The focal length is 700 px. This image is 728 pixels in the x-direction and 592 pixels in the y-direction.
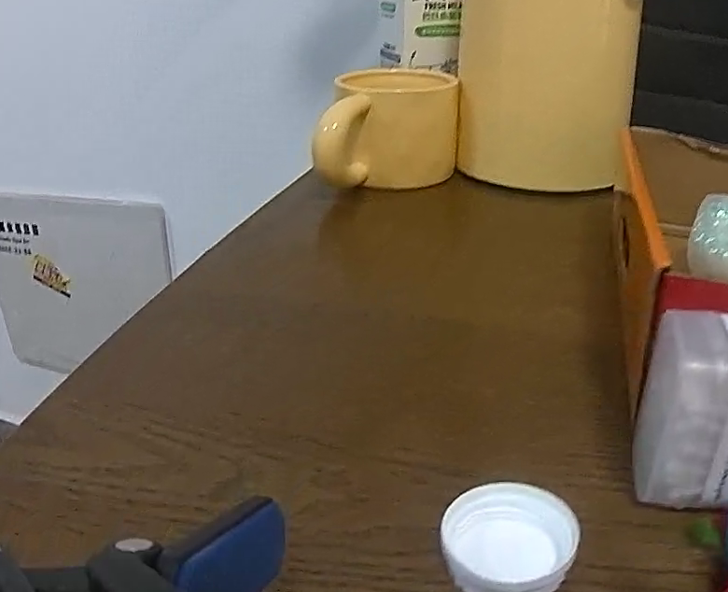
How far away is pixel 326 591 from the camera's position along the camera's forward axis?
0.199 meters

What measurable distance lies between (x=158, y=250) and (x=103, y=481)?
2.561ft

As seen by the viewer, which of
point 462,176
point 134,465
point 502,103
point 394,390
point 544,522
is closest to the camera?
point 544,522

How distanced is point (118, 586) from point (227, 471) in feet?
0.552

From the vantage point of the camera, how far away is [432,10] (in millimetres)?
554

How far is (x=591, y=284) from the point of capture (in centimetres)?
37.3

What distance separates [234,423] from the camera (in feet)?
0.909

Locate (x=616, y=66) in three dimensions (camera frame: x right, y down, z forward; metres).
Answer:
(0.178, -0.171, 0.468)

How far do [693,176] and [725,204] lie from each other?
0.262 ft

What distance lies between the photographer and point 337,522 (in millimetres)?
226

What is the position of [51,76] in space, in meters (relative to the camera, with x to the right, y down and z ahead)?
(-0.477, -0.323, 0.932)

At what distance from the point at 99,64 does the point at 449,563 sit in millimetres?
906

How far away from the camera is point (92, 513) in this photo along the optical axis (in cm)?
23.1

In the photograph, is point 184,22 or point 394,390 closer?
point 394,390

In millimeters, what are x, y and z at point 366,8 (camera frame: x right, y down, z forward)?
(-8, -324, 748)

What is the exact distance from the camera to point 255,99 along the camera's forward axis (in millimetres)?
841

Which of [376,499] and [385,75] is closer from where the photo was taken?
[376,499]

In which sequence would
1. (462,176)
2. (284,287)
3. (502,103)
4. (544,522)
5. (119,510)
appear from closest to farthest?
(544,522), (119,510), (284,287), (502,103), (462,176)

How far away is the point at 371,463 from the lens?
25.2cm

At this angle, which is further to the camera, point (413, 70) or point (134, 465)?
point (413, 70)

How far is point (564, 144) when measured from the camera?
48.7 cm

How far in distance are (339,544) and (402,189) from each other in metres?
0.342

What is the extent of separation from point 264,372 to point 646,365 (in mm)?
163
